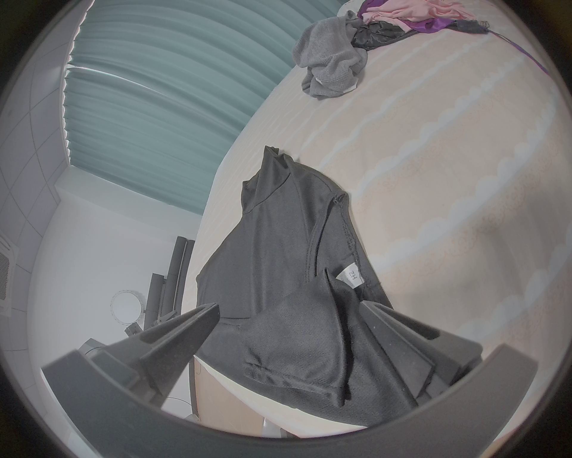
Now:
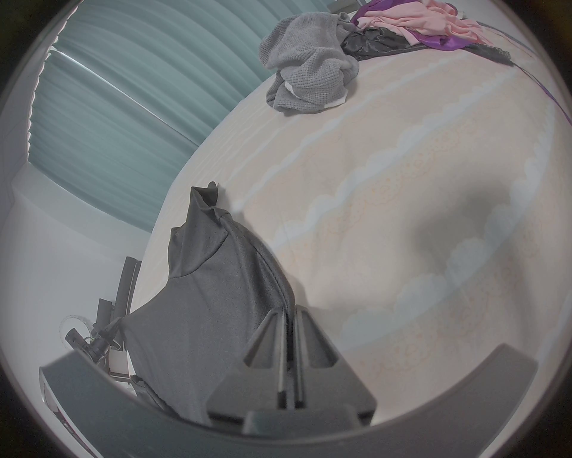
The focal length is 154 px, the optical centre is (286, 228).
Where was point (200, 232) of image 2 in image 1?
[271, 173]
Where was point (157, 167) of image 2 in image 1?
[200, 155]
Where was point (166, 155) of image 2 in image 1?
[208, 144]
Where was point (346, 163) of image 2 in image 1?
[354, 122]
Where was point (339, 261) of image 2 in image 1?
[350, 162]
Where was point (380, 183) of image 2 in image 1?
[369, 128]
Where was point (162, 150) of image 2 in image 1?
[204, 139]
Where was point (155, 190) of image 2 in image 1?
[200, 176]
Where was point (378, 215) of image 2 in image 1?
[367, 141]
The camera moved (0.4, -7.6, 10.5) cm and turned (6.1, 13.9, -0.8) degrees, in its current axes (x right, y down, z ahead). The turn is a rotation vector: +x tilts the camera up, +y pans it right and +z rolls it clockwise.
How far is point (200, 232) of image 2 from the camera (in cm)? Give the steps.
Match in image 1: (271, 173)
Lens distortion: too large to triangulate
Depth by eye ≈ 15.9 cm
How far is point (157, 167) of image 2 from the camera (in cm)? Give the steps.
Match in image 1: (200, 155)
Lens distortion: too large to triangulate
Depth by eye ≈ 128.1 cm
